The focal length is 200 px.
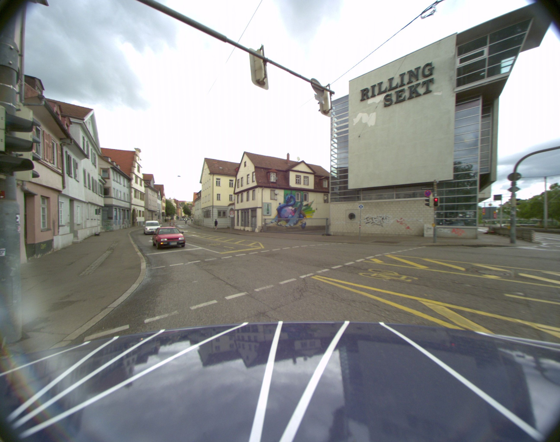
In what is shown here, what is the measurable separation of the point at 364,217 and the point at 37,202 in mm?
22783

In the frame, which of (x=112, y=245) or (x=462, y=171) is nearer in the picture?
(x=112, y=245)

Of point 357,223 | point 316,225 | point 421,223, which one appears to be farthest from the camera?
point 316,225

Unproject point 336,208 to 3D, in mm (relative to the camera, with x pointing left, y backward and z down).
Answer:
(-6191, -21803, -1646)

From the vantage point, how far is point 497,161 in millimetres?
15217

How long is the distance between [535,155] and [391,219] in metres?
9.18

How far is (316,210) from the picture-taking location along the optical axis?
33.4m

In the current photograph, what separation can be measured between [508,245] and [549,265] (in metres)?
8.26

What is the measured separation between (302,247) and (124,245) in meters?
13.9

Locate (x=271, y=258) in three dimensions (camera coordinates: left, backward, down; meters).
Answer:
(0.46, -8.99, 1.60)

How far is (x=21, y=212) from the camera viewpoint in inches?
316

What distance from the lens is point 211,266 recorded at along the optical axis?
771 cm

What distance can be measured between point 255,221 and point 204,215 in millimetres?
24072

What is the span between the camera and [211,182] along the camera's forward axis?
39811mm

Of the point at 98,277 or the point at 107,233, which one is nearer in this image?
the point at 98,277

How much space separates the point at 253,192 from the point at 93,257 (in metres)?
21.2

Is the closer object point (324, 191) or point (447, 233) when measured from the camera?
point (447, 233)

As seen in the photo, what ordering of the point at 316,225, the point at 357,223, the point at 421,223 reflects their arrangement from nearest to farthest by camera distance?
the point at 421,223, the point at 357,223, the point at 316,225

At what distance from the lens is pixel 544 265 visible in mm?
6708

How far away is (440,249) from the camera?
1128 cm

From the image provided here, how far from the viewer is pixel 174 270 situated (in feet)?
24.5

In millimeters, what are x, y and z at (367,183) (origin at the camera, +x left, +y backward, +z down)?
(-8241, -18680, -3767)

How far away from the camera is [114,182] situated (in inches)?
1182
